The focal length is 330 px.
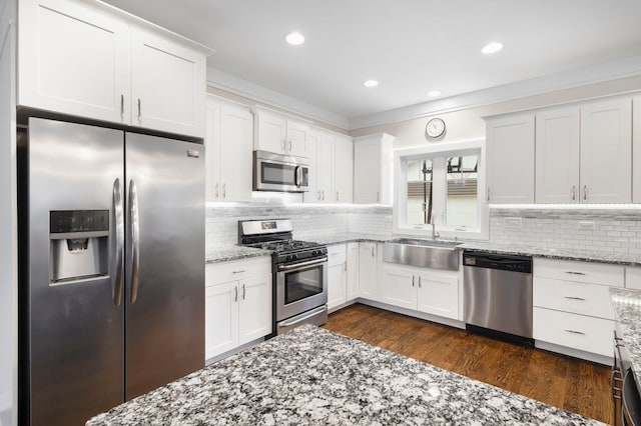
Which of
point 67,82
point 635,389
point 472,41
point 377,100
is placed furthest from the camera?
point 377,100

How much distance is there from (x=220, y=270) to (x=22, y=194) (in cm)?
134

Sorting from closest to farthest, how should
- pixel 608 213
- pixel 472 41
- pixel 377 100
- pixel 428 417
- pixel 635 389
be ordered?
pixel 428 417 < pixel 635 389 < pixel 472 41 < pixel 608 213 < pixel 377 100

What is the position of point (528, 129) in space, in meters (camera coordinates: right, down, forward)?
(2.09, -0.84, 3.30)

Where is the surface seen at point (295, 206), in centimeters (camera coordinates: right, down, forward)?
(-32, -9, 430)

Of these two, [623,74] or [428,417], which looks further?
[623,74]

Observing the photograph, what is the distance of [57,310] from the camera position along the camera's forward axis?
1.68 metres

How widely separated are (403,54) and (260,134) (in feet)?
5.11

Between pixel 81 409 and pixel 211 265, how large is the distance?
1136 mm

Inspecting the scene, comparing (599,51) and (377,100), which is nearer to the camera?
(599,51)

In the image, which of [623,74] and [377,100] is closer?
[623,74]

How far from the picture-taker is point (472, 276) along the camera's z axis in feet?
11.3

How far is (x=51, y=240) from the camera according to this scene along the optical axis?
1.67 meters

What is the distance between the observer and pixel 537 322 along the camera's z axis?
3.05 metres

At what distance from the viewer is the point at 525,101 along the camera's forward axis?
139 inches

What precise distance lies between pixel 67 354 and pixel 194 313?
71 centimetres

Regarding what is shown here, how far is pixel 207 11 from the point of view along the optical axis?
2.28m

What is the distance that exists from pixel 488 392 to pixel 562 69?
3.61 m

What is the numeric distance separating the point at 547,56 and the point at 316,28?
6.86 ft

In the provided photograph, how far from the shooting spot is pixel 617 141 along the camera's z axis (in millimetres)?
2889

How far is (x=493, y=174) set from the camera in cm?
351

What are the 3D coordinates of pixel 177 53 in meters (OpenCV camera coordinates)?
(-0.97, -1.09, 2.22)

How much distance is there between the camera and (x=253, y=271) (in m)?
2.95
